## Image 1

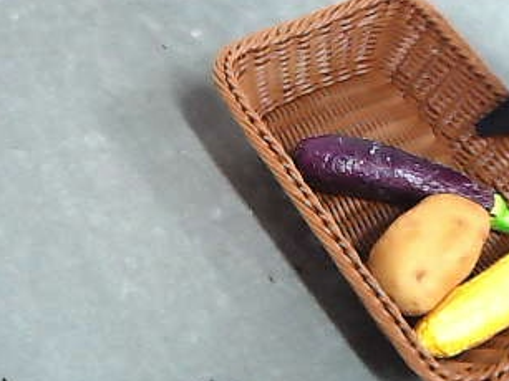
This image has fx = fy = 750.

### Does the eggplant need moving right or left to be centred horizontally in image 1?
left

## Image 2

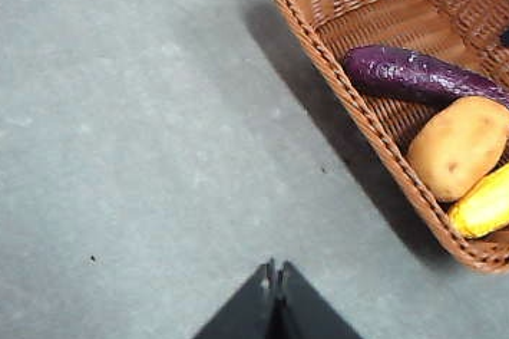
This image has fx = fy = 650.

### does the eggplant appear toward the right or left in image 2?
right

